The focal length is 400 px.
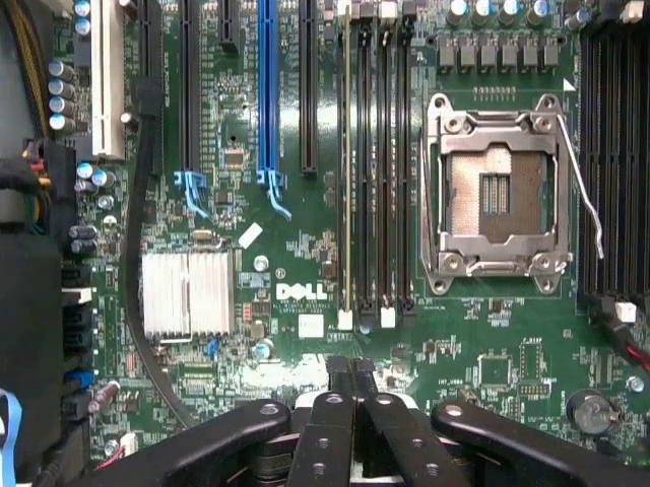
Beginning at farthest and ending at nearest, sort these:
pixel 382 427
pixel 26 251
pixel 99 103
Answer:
pixel 99 103 → pixel 26 251 → pixel 382 427

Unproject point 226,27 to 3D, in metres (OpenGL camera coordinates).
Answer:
(-0.049, 0.111, -0.200)

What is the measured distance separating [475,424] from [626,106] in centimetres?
19.5

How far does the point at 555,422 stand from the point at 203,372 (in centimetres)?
18.8

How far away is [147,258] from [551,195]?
0.686 ft

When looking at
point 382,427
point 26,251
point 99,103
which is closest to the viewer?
point 382,427

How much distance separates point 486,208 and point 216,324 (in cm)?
15.0

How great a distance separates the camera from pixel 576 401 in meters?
0.21

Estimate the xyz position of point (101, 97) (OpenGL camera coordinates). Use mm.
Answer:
(-110, 75, -196)

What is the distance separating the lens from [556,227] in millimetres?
203

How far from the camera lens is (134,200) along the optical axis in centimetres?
20.0

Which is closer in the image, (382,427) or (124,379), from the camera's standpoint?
(382,427)

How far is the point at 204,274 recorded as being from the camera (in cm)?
20.4

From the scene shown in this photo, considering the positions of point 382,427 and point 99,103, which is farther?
point 99,103

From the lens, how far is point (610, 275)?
202 mm

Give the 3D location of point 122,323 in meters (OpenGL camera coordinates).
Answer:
(-0.108, -0.040, -0.213)

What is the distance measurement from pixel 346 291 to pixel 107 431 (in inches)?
5.93

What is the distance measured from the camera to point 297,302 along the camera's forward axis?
21.0cm

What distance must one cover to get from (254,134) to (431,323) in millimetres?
135

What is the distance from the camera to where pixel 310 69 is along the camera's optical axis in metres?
0.20

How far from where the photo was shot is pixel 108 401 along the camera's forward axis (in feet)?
0.69

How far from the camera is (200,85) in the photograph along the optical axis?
208 millimetres
